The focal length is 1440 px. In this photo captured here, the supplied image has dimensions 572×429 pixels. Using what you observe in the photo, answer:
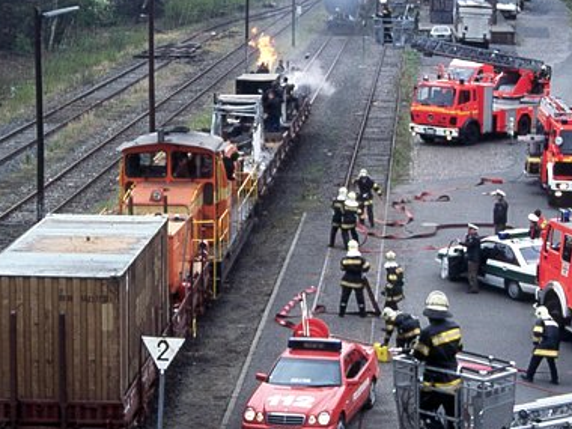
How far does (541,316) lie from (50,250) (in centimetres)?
802

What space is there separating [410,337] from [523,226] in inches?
783

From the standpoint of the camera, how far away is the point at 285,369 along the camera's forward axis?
2088 cm

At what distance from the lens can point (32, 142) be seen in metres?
45.7

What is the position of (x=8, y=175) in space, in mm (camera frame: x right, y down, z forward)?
(-7724, -1099, 40746)

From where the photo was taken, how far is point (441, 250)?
101 ft

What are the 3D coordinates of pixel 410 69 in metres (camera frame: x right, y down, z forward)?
(5.61, -6.54, 64.97)

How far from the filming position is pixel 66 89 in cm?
5910

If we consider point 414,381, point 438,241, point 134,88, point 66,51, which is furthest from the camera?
point 66,51

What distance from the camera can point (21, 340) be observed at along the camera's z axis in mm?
17994

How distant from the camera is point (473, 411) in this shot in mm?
12794

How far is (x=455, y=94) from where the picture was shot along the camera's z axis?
46.5 metres

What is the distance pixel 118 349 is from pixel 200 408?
4.19 m

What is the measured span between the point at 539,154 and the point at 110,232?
2169 cm

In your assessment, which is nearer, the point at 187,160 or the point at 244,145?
the point at 187,160

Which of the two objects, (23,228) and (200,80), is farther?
(200,80)

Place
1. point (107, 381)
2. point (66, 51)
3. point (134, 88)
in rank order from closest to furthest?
point (107, 381), point (134, 88), point (66, 51)

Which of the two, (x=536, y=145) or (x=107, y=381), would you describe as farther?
(x=536, y=145)

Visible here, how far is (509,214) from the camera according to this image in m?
36.7

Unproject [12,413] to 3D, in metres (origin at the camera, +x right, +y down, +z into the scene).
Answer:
(-3.33, 2.42, 17.95)

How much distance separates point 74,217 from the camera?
21.5 m

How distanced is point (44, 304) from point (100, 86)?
42.5 metres

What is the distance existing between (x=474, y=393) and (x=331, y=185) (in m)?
27.6
